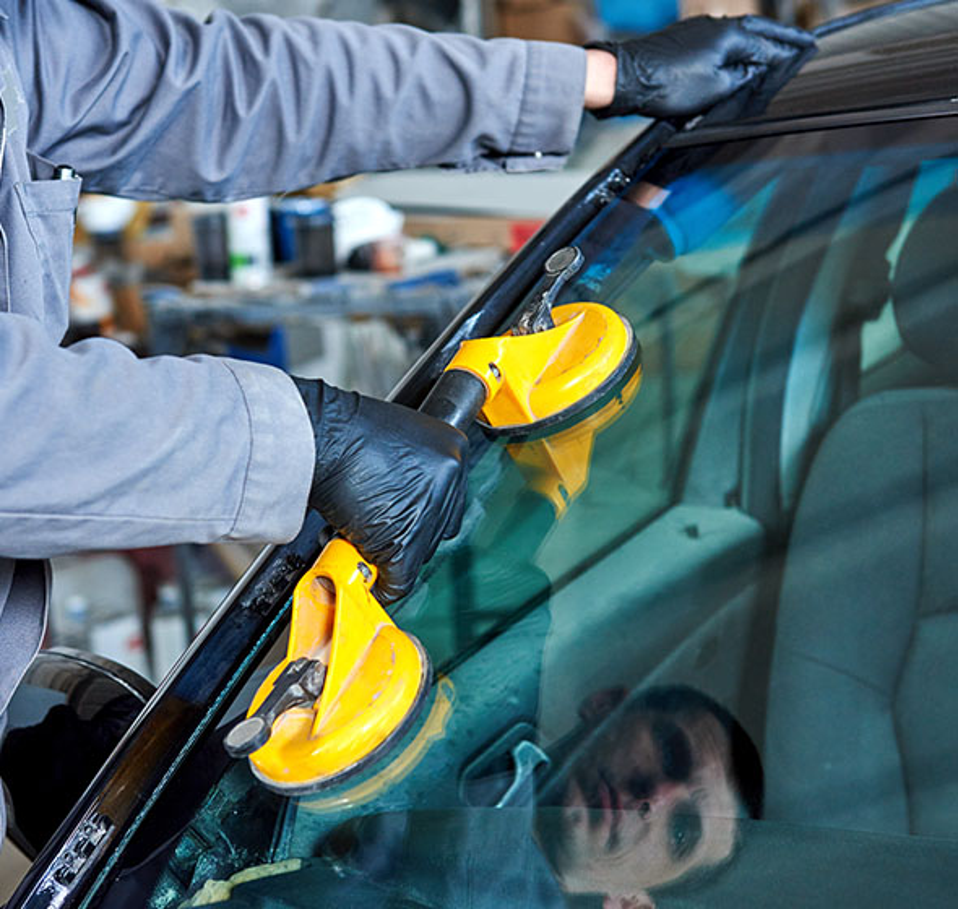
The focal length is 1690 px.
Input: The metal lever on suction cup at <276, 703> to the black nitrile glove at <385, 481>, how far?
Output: 17.2 centimeters.
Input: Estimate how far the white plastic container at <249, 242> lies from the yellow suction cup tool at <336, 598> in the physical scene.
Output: 185.8 centimeters.
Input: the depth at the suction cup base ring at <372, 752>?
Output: 102.4 centimeters.
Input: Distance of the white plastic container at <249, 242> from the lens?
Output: 285.8 centimeters.
